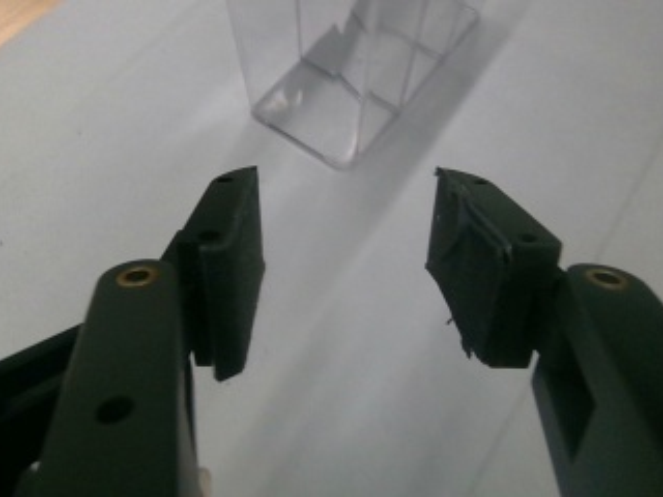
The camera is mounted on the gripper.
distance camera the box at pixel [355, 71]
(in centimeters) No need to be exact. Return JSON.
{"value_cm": 22}
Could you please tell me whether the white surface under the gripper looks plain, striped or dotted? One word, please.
Plain
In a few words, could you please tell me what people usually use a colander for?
Draining water from food
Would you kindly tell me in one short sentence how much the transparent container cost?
I can't tell the container's price from the photo.
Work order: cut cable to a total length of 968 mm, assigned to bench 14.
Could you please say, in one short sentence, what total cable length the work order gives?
The work order gives a total cable length of 968 mm.
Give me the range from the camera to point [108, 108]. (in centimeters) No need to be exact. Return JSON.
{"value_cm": 22}
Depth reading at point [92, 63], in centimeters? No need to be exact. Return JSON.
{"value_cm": 23}
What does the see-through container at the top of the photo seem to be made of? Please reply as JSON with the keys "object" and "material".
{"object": "see-through container", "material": "clear plastic"}
